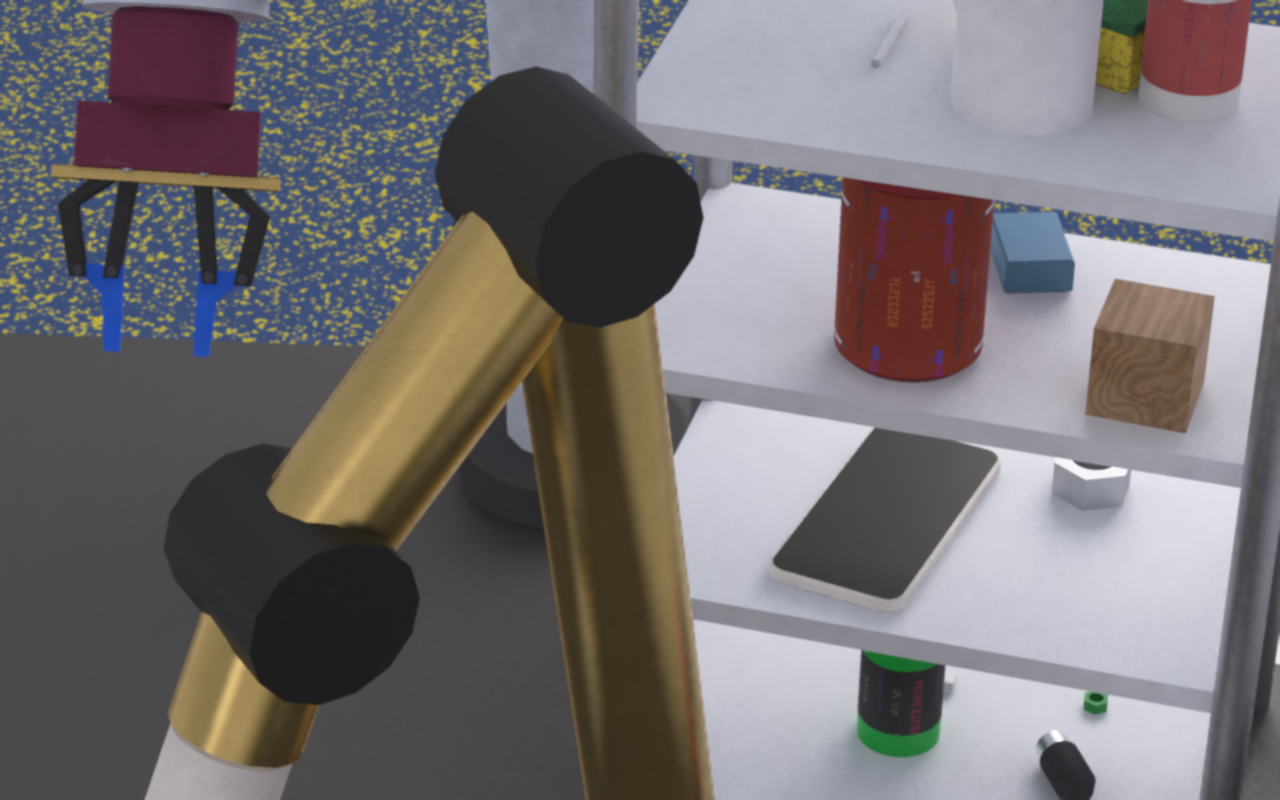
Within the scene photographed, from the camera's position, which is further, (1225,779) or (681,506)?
(681,506)

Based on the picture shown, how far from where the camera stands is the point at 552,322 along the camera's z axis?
124.9 cm

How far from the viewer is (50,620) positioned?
76.88 inches

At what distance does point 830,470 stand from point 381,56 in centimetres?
269.1

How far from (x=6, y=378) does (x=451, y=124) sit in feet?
3.21

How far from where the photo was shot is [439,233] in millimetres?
4048

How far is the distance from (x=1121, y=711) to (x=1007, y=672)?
198 mm

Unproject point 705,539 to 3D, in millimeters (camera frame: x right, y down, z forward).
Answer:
(34, 73, 1772)

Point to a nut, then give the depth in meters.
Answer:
[1095, 702], 1.869 meters

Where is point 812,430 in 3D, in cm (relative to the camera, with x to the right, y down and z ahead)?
(9.5, 1.7, 186.1)

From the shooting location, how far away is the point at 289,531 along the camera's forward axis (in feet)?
4.11

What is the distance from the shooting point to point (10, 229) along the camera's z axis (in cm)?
404.1

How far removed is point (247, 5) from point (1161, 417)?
1.569ft

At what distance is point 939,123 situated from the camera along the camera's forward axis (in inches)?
62.64

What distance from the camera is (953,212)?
62.92 inches

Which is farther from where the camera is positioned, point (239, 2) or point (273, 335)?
point (273, 335)

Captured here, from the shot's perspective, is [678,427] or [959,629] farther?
[678,427]

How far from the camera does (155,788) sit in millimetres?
1305
